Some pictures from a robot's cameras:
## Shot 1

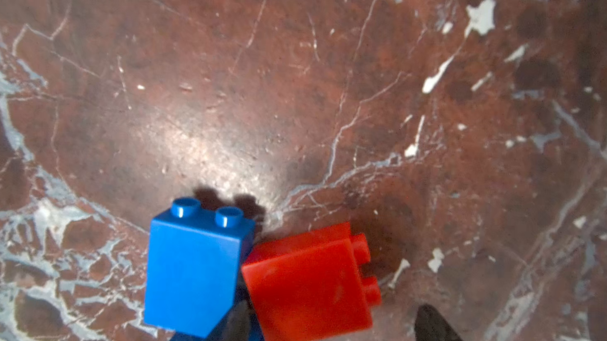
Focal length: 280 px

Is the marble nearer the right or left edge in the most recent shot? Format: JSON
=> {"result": "right"}
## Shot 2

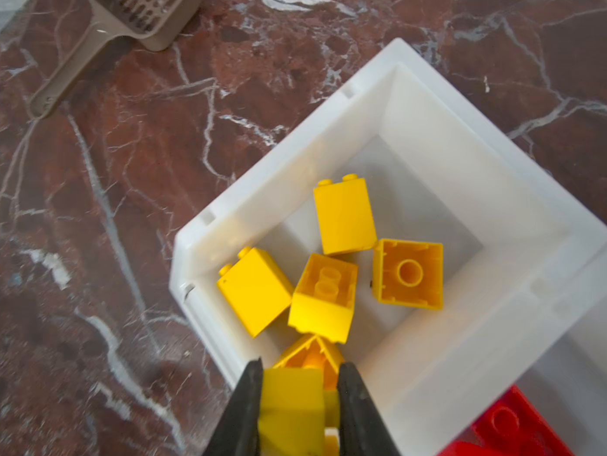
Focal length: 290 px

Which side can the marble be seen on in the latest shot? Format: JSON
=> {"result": "left"}
